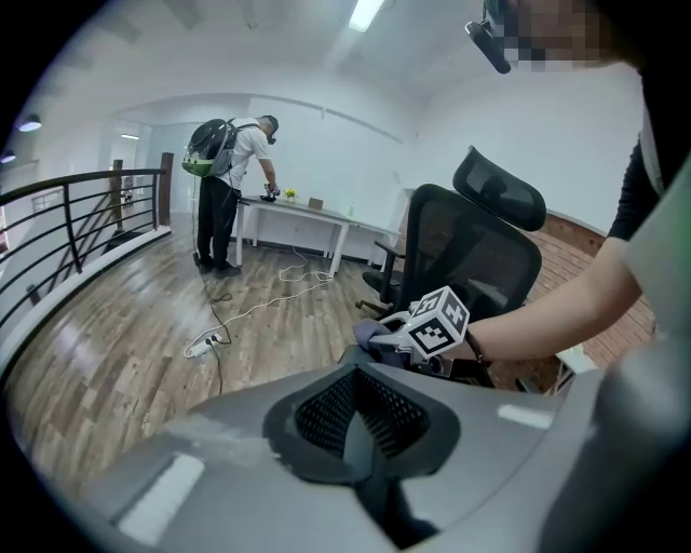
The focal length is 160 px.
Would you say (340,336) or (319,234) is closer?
(340,336)

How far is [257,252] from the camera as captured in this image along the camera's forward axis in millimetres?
2043

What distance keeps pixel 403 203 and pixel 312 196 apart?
1.41 m

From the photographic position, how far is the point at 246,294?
50.08 inches

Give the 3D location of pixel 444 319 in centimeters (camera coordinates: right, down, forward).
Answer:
(12.1, 4.9, 19.9)

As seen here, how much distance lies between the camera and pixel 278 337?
3.338 ft

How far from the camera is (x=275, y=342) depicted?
3.191 feet

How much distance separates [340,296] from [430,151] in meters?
2.21

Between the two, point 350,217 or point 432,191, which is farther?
point 350,217

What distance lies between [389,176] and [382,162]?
0.754ft

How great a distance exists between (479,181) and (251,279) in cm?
181.6

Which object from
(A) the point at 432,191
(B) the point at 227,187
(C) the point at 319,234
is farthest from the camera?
(C) the point at 319,234

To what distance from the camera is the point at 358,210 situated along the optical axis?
2295 millimetres

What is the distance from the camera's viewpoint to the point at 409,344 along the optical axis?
239mm

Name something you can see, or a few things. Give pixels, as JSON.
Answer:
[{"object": "white table", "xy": [308, 216]}, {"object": "backpack", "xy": [211, 144]}, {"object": "black mesh office chair", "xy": [475, 243]}]

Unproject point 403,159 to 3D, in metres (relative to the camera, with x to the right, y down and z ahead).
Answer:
(0.750, -1.881, 2.079)

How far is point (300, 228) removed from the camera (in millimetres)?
2278

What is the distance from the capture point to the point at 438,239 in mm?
394
